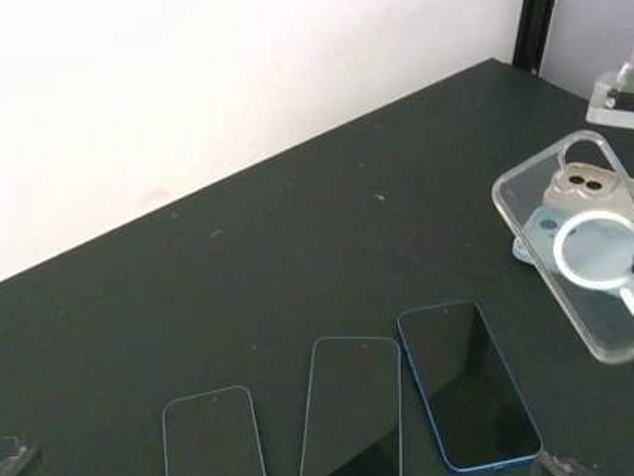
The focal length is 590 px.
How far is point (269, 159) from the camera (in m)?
0.69
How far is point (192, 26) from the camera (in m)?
0.55
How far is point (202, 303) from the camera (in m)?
0.55
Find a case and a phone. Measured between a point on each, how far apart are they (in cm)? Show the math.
Case: at (579, 223), depth ≈ 37.9 cm
Phone: at (350, 469), depth ≈ 41.5 cm
Gap in the image plane ≈ 22.3 cm
Depth gap = 41.5 − 37.9 = 3.6 cm
Straight-line distance = √(gap in the image plane² + depth gap²) = √(22.3² + 3.6²) = 22.6 cm
